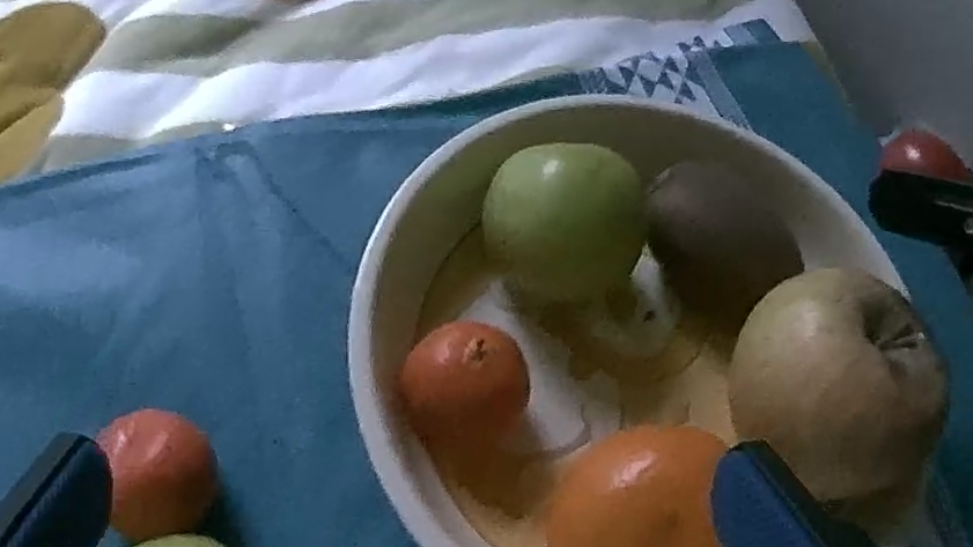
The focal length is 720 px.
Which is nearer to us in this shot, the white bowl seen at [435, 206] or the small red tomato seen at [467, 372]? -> the small red tomato
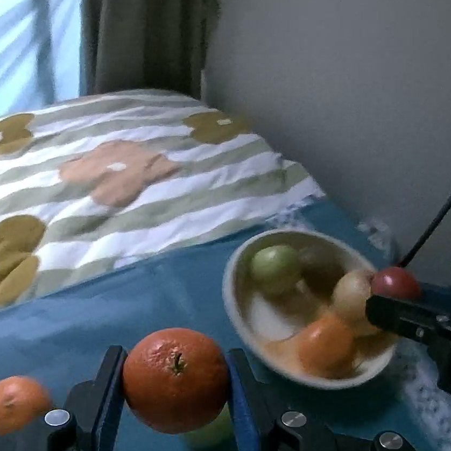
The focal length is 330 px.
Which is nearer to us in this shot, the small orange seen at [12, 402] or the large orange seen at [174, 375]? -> the large orange
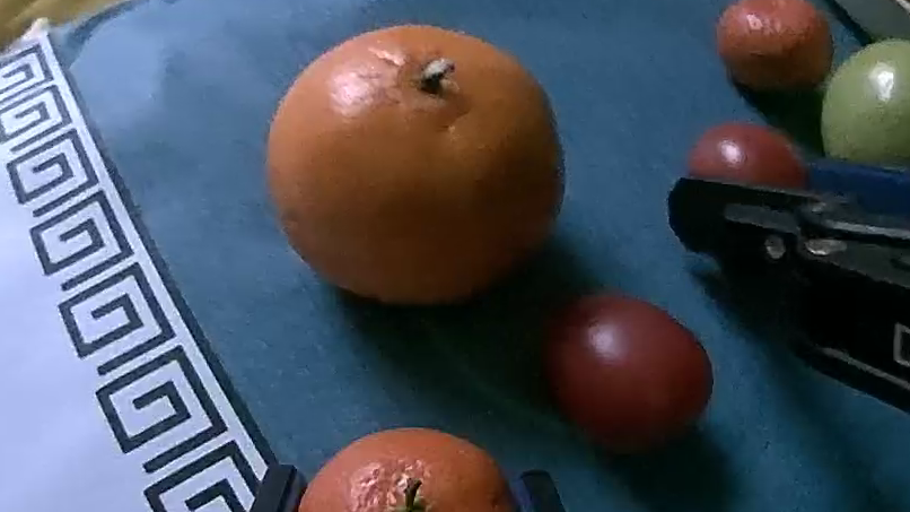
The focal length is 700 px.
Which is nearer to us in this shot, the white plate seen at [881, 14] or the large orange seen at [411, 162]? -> the large orange
